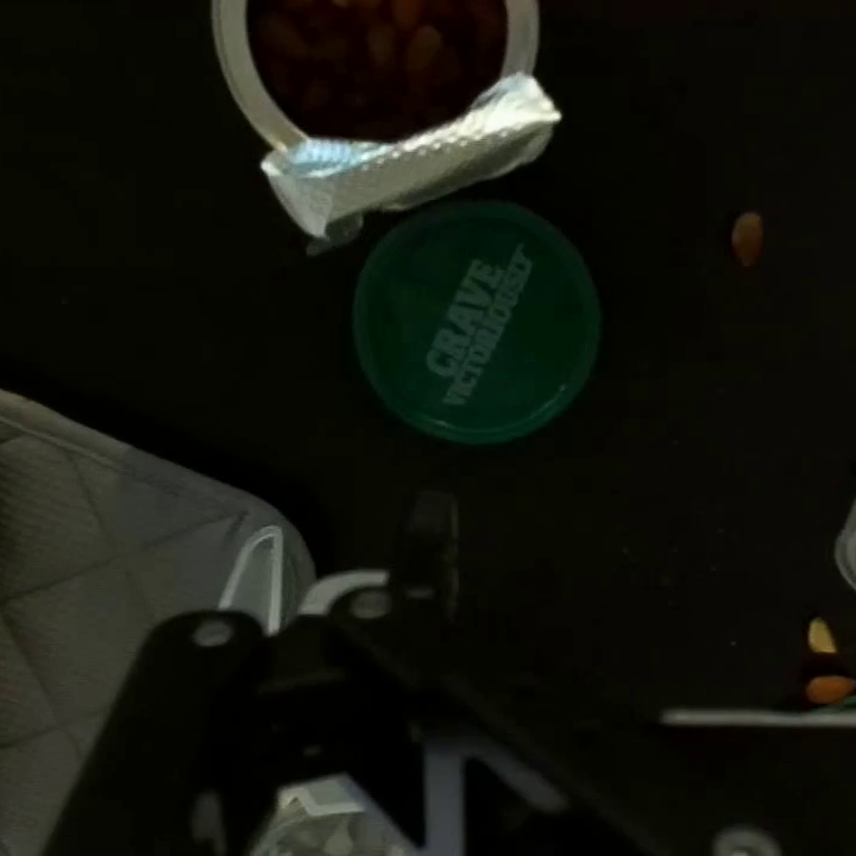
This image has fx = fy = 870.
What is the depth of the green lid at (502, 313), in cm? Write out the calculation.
Real size ≈ 8.8 cm
Endpoints: (359, 362), (595, 283)
Size in the image = √((595 - 359)² + (362 - 283)²) = 249 px
Depth = focal length · real size / size in the image = 870 · 8.8 / 249 = 30.7 cm
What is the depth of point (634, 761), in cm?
8.0
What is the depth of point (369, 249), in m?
0.31
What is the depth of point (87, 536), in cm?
31.6
